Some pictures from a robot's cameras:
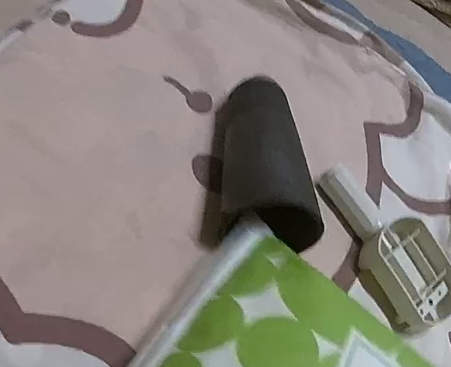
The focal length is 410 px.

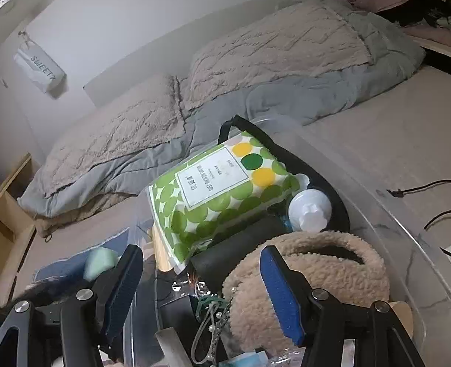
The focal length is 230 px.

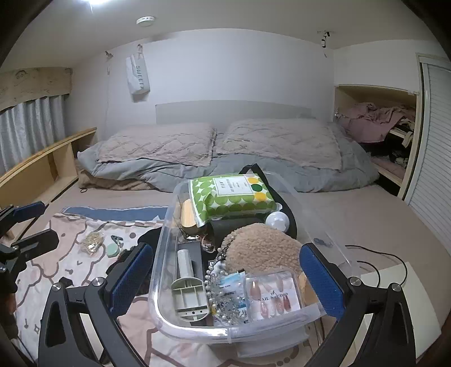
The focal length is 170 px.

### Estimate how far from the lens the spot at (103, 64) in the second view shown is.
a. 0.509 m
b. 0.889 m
b.

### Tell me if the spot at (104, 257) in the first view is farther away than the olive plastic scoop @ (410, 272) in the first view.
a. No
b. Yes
a.

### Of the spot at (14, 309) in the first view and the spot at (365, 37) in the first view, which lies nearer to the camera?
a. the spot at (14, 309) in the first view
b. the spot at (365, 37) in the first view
a.

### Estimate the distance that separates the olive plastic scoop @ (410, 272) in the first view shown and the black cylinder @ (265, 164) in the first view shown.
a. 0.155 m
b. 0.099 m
b.

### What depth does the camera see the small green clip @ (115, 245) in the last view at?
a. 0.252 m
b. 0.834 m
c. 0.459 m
c.

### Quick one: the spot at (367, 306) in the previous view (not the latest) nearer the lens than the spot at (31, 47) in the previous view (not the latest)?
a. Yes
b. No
a.

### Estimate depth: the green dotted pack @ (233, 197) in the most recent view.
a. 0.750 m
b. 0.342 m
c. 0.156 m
b.

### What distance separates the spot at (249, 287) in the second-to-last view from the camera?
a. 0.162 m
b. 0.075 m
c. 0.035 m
a.

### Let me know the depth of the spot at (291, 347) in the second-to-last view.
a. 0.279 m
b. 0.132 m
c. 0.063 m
b.

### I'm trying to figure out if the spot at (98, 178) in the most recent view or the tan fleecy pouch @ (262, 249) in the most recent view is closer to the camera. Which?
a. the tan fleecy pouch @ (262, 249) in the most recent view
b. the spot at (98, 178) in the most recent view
a.

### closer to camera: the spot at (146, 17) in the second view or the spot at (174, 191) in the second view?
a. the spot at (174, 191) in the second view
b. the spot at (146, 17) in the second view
a.

